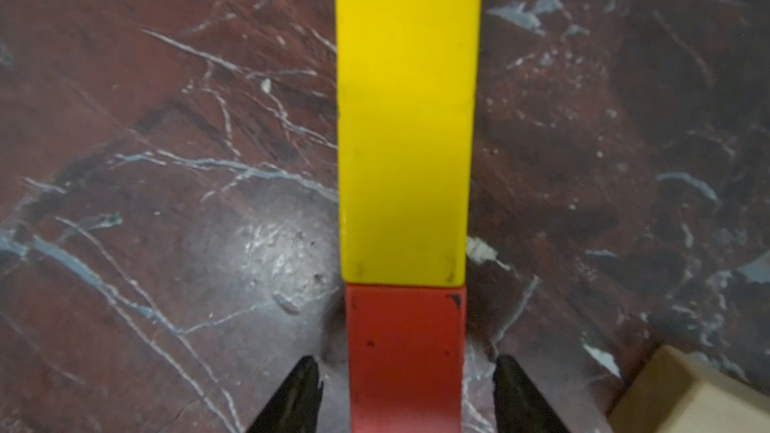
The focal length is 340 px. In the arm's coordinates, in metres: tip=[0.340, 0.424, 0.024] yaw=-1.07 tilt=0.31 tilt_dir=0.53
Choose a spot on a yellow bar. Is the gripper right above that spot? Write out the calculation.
Yellow bar: pixel (406, 89)
Going straight down, the gripper lands at: (406, 372)
Offset right in the image ≈ 0.000 m
Offset up in the image ≈ 0.071 m
Image right, in the arm's axes = (cos(yaw), sin(yaw)) = (cos(-1.07), sin(-1.07)) = (0.480, -0.877)
Image up, in the arm's axes = (-sin(yaw), cos(yaw)) = (0.877, 0.480)
Move = offset right × image right + offset up × image up = 0.000 × (0.480, -0.877) + 0.071 × (0.877, 0.480) = (0.062, 0.034) m
Target = tip + move = (0.340, 0.424) + (0.062, 0.034) = (0.402, 0.458) m
Distance to move = √(0.062² + 0.034²) = 0.071 m
Lined up (within 0.02 m)? 0.071 ≥ 0.02, so no
